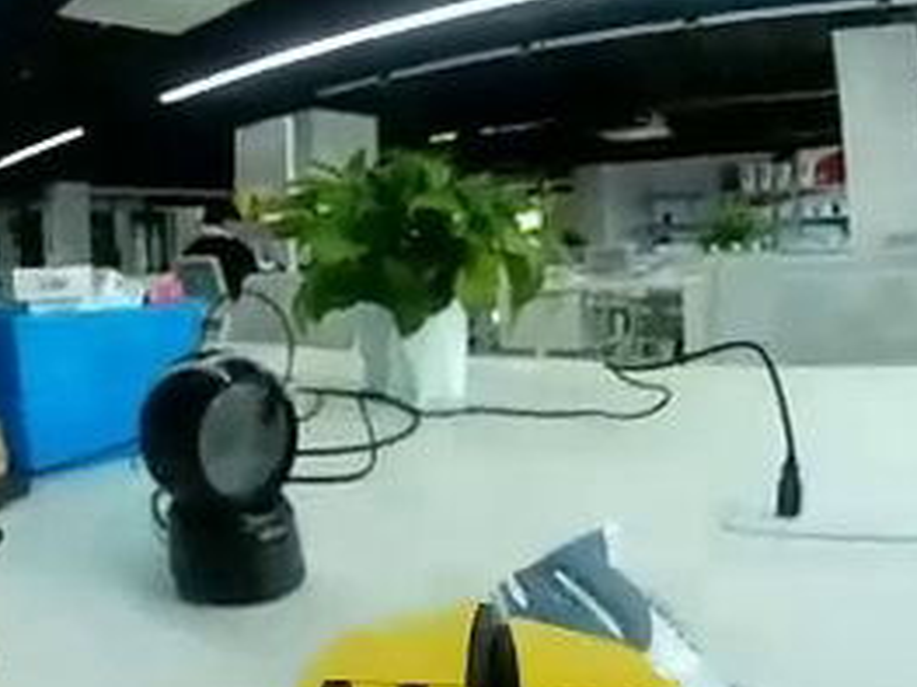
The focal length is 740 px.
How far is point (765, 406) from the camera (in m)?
0.766
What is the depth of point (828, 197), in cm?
536.1
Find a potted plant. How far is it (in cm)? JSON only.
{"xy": [409, 242], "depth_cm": 84.4}
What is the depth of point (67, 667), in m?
0.264
